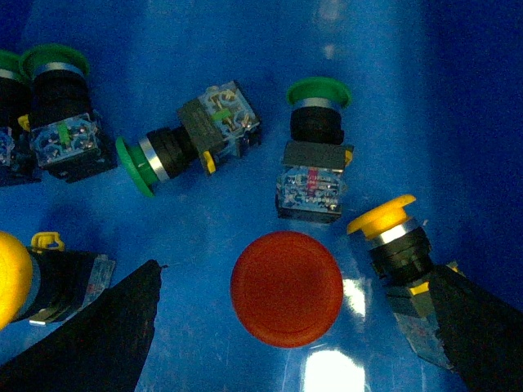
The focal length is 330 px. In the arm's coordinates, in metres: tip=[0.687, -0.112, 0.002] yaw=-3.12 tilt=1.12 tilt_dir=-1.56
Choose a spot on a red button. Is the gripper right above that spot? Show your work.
Red button: at (285, 287)
Where the gripper would land: (285, 279)
Gap right in the image ≈ 0.000 m
Gap up in the image ≈ -0.003 m
Image right, in the arm's axes = (cos(yaw), sin(yaw)) = (cos(-3.12), sin(-3.12)) = (-1.000, -0.022)
Image up, in the arm's axes = (-sin(yaw), cos(yaw)) = (0.022, -1.000)
Move = gap right × image right + gap up × image up = 0.000 × (-1.000, -0.022) + (-0.003) × (0.022, -1.000) = (0.000, 0.003) m
Target = tip + move = (0.687, -0.112) + (0.000, 0.003) = (0.687, -0.109) m
Distance to move = √(0.000² + 0.003²) = 0.003 m
Lined up (within 0.02 m)? 0.003 < 0.02, so yes
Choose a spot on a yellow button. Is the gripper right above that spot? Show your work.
Yellow button: at (383, 220)
Where the gripper would land: (285, 279)
Gap right in the image ≈ 0.053 m
Gap up in the image ≈ 0.043 m
Image right, in the arm's axes = (cos(yaw), sin(yaw)) = (cos(-3.12), sin(-3.12)) = (-1.000, -0.022)
Image up, in the arm's axes = (-sin(yaw), cos(yaw)) = (0.022, -1.000)
Move = gap right × image right + gap up × image up = 0.053 × (-1.000, -0.022) + 0.043 × (0.022, -1.000) = (-0.052, -0.044) m
Target = tip + move = (0.687, -0.112) + (-0.052, -0.044) = (0.635, -0.156) m
Distance to move = √((-0.052)² + (-0.044)²) = 0.068 m
Lined up (within 0.02 m)? 0.068 ≥ 0.02, so no
